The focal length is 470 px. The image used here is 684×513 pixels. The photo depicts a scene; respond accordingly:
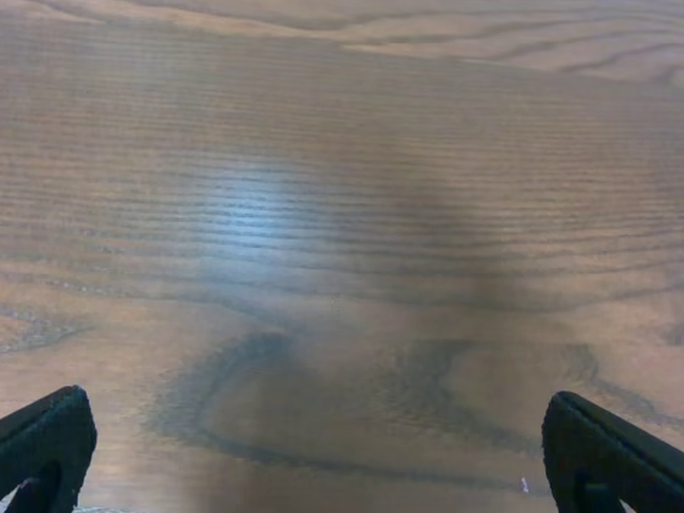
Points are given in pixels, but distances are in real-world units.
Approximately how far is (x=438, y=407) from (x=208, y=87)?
0.20 meters

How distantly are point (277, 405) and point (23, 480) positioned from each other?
11.1 cm

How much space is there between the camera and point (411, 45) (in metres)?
0.29

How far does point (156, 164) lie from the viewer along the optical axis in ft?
0.71

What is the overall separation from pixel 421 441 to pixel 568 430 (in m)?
0.10

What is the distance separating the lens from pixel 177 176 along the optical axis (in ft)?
0.71

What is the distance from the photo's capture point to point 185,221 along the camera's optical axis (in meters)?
0.21

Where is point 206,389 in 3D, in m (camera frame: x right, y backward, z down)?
(-0.052, -0.175, 0.051)

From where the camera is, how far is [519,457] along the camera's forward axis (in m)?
0.19

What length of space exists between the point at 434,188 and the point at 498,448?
0.407 ft

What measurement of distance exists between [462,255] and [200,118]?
148 mm

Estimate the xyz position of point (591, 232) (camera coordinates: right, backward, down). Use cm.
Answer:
(12.8, -24.7, -1.2)

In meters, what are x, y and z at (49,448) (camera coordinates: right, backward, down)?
(-0.051, -0.078, 0.034)

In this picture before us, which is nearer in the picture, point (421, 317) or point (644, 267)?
point (421, 317)

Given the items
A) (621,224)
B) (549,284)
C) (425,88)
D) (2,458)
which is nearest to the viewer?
(2,458)

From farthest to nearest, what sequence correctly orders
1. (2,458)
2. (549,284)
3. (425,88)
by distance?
(425,88) > (549,284) > (2,458)

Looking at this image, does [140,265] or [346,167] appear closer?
[140,265]

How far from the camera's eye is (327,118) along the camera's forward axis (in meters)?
0.25

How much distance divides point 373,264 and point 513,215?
3.22 inches

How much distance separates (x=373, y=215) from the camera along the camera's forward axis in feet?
0.74

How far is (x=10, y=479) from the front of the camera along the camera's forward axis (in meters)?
0.07

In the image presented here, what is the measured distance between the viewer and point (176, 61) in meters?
0.25

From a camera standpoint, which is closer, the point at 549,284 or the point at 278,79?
the point at 549,284
